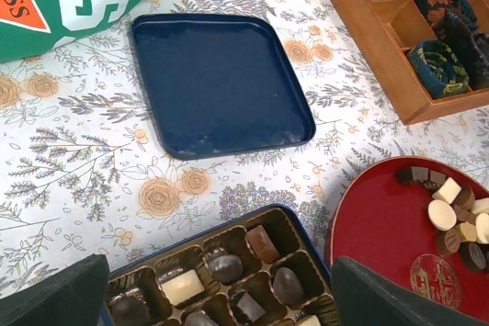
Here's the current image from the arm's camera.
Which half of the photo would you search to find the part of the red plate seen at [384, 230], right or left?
Right.

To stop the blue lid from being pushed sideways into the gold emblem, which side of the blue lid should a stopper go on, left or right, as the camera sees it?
Right.

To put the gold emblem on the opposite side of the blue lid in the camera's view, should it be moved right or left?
Left.

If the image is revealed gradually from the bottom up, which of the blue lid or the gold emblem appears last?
The blue lid.

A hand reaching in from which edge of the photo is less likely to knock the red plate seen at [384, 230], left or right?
Left.

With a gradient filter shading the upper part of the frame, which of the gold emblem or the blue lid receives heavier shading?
The blue lid.

